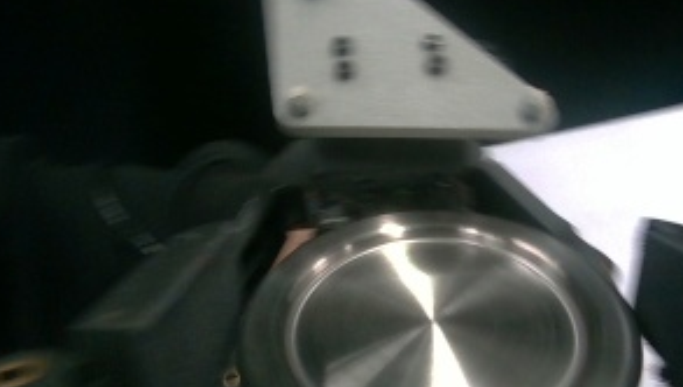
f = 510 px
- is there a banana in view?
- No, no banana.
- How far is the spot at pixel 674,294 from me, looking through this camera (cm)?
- Roughly 8.0 cm from the viewpoint.
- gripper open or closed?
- Can't tell for sure from this view.
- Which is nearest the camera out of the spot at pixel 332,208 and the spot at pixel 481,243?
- The spot at pixel 481,243.
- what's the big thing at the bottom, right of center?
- It's a shiny round metal object with a raised rim, like a pan, plate or lid.
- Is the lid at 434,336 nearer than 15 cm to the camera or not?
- yes
